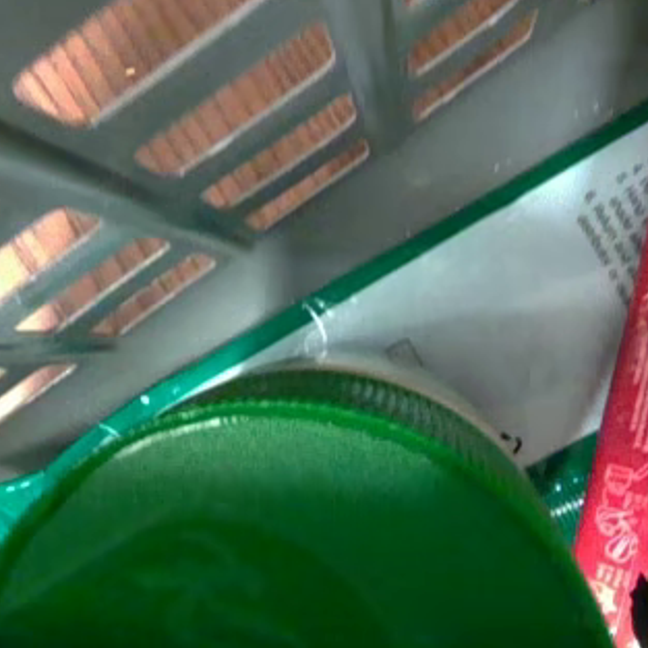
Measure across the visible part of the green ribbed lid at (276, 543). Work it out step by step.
Actual span ≈ 5.1 cm
Endpoints: (5, 543), (562, 543)
Span in the image = 562 − 5 = 557 px
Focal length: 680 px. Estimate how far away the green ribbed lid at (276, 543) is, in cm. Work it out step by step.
Depth = focal length × actual span ÷ span in the image = 680 × 5.1 ÷ 557 = 6.2 cm
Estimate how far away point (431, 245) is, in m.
0.144
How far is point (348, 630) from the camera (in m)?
0.060
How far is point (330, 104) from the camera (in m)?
0.098
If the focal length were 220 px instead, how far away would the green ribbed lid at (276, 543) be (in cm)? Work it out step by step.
Depth = focal length × actual span ÷ span in the image = 220 × 5.1 ÷ 557 = 2.0 cm
